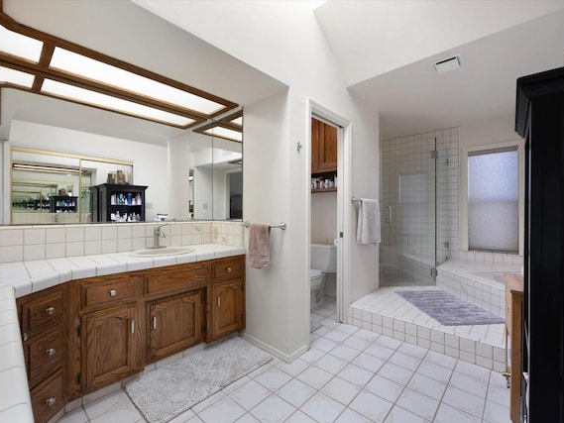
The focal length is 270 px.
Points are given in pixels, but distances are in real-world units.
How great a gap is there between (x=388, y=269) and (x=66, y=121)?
3501mm

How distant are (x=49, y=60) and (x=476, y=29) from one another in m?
2.75

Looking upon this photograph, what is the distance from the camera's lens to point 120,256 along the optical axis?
1.97m

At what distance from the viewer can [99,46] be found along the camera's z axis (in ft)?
5.02

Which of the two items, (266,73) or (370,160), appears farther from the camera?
(370,160)

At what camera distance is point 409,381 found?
1.74m

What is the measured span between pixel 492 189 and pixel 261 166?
3.09 m

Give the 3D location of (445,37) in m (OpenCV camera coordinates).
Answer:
(1.19, -1.27, 1.88)

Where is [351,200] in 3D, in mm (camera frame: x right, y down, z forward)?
(693, -107, 2608)

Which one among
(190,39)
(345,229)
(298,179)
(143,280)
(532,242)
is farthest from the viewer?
(345,229)

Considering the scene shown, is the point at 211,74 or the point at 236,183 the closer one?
the point at 211,74

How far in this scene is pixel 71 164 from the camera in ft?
6.49

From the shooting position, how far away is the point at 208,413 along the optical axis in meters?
1.51

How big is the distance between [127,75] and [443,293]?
3.64m

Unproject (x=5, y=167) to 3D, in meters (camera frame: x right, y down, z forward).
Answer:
(-1.70, -0.27, 1.72)

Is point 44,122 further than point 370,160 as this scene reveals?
No

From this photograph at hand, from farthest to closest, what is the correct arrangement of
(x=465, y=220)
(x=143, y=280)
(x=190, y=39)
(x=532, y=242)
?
1. (x=465, y=220)
2. (x=143, y=280)
3. (x=190, y=39)
4. (x=532, y=242)

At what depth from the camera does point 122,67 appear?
5.76 feet

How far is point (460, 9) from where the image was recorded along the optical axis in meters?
1.74

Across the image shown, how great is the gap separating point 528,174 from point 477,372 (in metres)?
1.73

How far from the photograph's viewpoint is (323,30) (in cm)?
226

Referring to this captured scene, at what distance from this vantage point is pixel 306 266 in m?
2.16

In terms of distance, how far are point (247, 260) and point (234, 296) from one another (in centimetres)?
33
